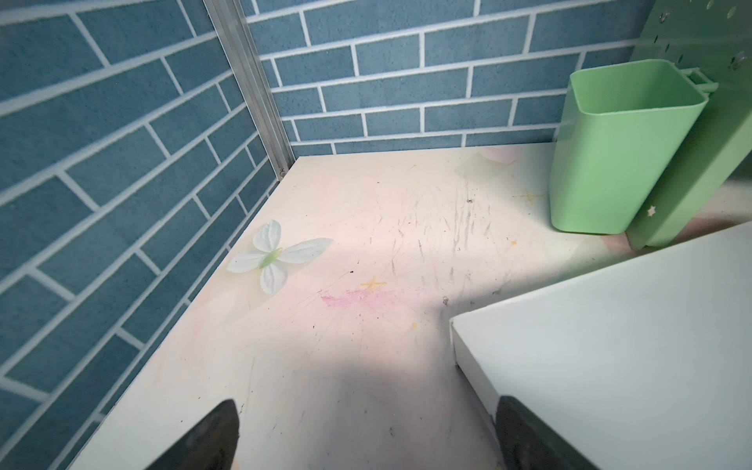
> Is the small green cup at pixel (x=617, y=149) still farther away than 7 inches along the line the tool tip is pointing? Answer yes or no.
No.
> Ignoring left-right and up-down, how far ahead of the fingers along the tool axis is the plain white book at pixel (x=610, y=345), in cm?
Around 4.1 centimeters forward.
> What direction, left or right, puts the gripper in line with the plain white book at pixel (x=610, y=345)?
From what I can see, right.
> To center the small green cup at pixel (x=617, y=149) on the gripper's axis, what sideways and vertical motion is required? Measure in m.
Move the gripper 0.174 meters to the right and 0.069 meters up.
